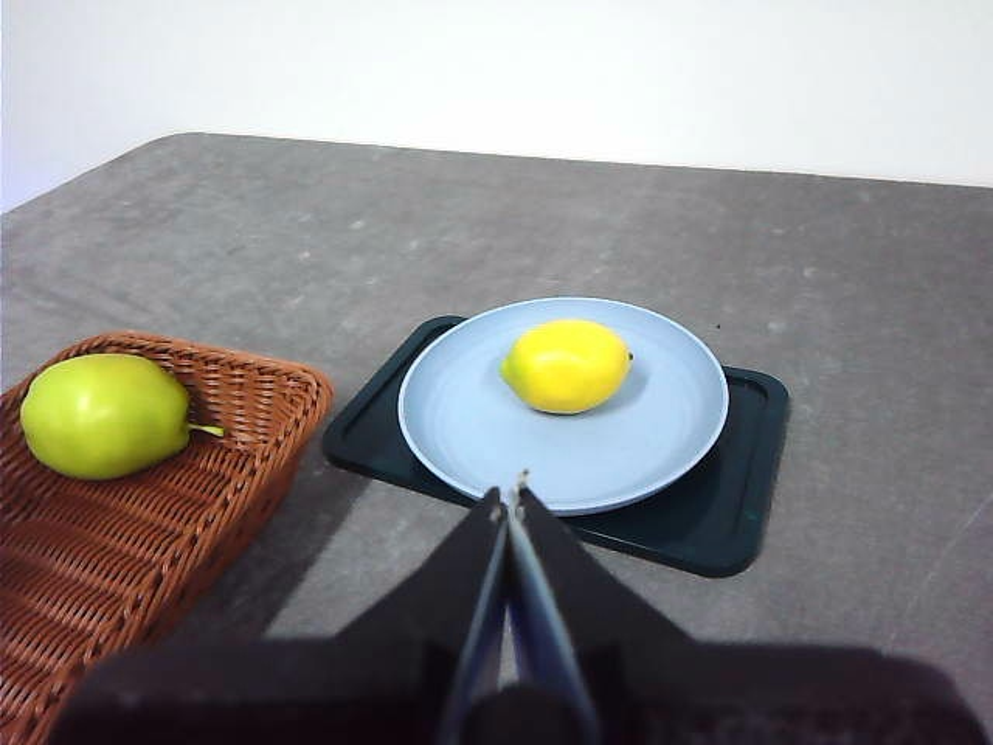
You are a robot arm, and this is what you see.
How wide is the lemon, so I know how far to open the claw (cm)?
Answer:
approximately 6.5 cm
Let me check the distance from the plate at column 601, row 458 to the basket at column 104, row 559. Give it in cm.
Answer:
approximately 28.0 cm
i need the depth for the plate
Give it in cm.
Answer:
approximately 40.5 cm
